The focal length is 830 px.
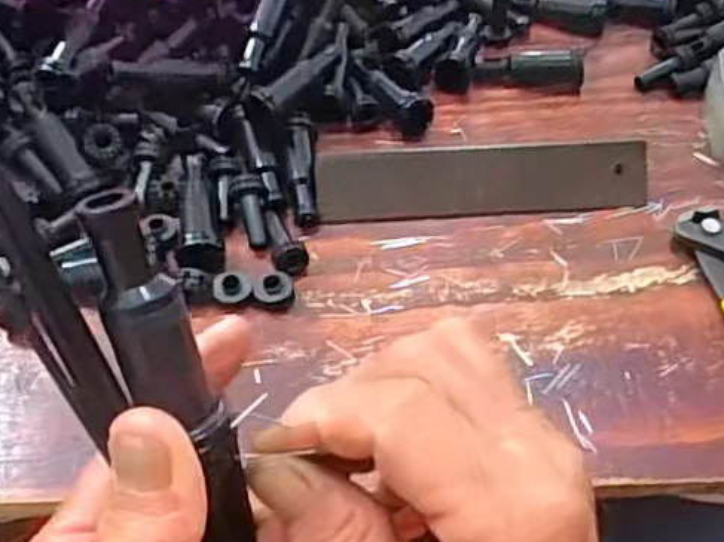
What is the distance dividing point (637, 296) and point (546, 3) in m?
0.220

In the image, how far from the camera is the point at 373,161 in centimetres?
43.7

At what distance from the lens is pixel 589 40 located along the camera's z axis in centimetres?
52.6

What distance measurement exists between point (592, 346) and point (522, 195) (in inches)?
3.75

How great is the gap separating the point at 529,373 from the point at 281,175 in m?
0.167

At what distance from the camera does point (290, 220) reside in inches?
17.02

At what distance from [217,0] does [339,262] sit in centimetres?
18.4

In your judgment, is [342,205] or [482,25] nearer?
[342,205]

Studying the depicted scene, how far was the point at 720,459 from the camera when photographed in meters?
0.349

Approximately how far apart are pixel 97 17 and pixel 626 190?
30.3 centimetres

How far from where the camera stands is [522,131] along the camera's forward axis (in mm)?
476

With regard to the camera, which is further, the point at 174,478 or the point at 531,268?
the point at 531,268

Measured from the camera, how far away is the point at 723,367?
37.5cm

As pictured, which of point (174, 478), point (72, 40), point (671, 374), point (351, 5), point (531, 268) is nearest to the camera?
point (174, 478)

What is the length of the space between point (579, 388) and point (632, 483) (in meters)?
0.049

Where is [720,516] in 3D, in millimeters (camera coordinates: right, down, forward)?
(196, 134, 441)

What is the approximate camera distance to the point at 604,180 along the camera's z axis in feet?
1.419

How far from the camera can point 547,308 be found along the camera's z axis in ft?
1.305

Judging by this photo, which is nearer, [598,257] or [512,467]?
[512,467]

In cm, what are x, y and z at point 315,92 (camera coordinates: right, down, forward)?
(-2.5, -9.9, 46.5)

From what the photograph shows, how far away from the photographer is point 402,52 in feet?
1.595

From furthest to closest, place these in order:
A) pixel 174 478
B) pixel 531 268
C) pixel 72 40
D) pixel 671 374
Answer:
pixel 72 40 > pixel 531 268 > pixel 671 374 > pixel 174 478

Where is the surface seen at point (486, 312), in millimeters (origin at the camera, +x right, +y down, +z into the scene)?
(60, 20, 398)
